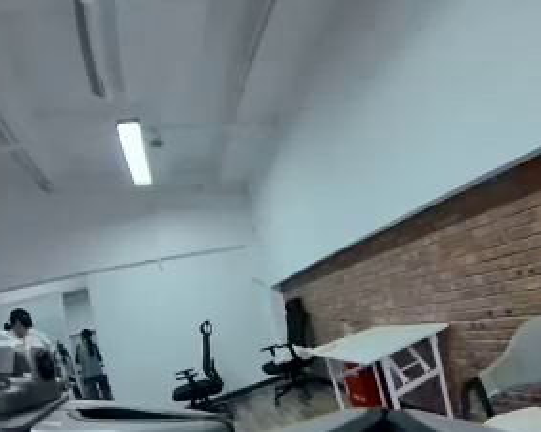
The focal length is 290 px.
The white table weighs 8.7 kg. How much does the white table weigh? The white table weighs 8.7 kg.
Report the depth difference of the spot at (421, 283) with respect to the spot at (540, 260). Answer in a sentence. The spot at (421, 283) sits 27.8 in further back.
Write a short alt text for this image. A tilted view of a room with office chairs and a white table beside a brick and white wall.
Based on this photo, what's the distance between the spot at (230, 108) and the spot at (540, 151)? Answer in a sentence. They're about 114.7 in apart.
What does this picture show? It shows a high-ceilinged indoor room with black office chairs, a white table by a partly brick wall, a lit ceiling light, and people at the left side.
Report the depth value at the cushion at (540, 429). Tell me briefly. Somewhere near 19.3 in.
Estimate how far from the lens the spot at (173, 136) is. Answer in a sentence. It's about 139.2 in away.
